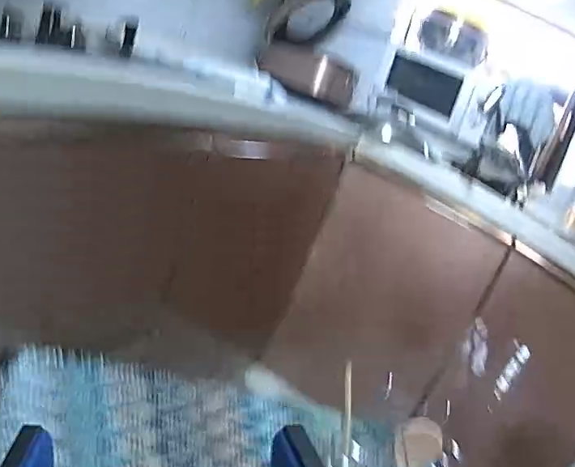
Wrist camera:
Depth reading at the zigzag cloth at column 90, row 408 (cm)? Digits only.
48.6
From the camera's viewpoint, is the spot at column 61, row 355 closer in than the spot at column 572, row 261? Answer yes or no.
Yes
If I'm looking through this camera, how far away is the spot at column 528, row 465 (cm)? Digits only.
109.4
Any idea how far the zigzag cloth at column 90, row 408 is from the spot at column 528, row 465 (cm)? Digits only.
113.1
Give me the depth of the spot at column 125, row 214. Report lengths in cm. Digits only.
58.1
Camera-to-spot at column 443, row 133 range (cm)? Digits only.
161.3
